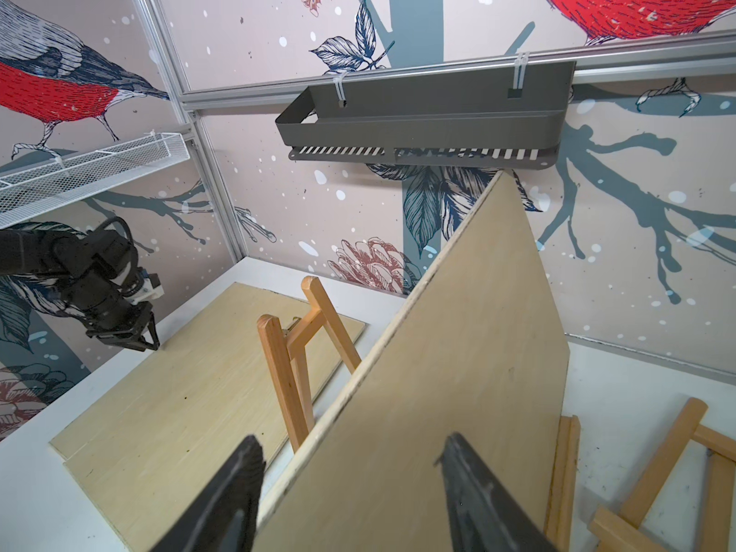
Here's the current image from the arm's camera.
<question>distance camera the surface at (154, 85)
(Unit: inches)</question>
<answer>That's 27.1 in.</answer>
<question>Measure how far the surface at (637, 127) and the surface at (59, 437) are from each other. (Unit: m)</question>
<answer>About 1.006 m.</answer>
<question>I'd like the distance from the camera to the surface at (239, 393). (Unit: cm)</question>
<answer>Maybe 54.9 cm.</answer>
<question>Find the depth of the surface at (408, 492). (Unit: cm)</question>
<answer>The depth is 18.7 cm.</answer>
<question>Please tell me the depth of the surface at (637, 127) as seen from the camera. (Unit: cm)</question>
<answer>43.0 cm from the camera.</answer>
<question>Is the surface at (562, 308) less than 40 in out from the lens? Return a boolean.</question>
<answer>true</answer>
